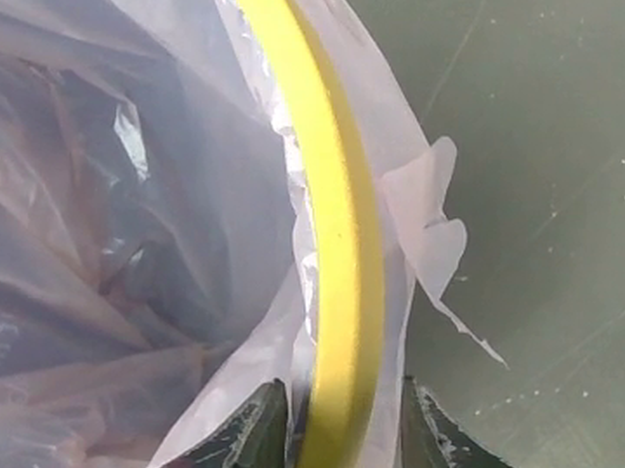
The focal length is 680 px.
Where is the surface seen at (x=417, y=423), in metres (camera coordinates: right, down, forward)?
(0.019, 0.034, 0.119)

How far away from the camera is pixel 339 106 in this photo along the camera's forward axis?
5.80 inches

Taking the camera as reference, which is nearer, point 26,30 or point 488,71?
point 26,30

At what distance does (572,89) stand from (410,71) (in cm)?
9.9

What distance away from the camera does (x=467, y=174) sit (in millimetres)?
417

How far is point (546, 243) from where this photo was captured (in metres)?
0.400

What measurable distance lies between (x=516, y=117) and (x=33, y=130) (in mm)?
271

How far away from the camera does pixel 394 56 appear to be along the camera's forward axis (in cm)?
43.8

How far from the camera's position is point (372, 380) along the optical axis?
142mm

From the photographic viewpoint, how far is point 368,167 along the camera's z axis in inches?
5.87

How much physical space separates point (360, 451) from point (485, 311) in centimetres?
27.7

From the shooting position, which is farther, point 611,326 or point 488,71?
point 488,71

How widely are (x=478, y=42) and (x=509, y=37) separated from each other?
0.019m

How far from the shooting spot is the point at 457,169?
1.374 ft

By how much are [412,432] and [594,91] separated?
13.44 inches

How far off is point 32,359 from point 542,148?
11.86 inches

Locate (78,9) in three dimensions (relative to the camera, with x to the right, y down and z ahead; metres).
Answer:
(-0.074, -0.071, 0.229)

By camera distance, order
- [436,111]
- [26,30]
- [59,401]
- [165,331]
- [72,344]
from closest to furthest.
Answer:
1. [26,30]
2. [59,401]
3. [72,344]
4. [165,331]
5. [436,111]

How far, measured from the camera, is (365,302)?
0.141 metres

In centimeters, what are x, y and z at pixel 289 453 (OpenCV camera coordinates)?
(-0.5, 4.6, 14.1)

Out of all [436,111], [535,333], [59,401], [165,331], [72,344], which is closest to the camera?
[59,401]

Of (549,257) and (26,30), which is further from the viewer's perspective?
(549,257)

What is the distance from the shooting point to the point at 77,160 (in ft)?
0.985
